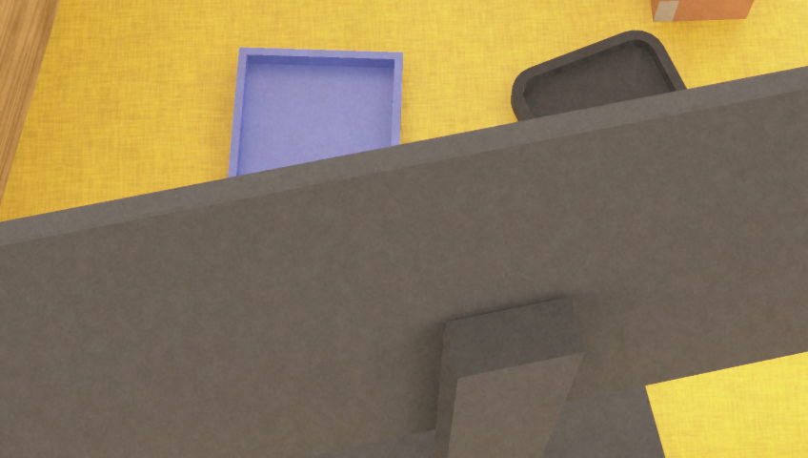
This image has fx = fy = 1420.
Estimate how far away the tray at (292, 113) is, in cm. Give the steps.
Physical span ~ 11.0 cm
Edges: (233, 112), (400, 117)
Apparent span = sqrt((400 - 233)**2 + (117 - 112)**2) = 167 px
Depth = focal length * physical span / apparent span = 1420 * 11.0 / 167 = 93.5 cm
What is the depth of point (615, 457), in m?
0.85
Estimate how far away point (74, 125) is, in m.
0.94
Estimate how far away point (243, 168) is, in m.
0.93
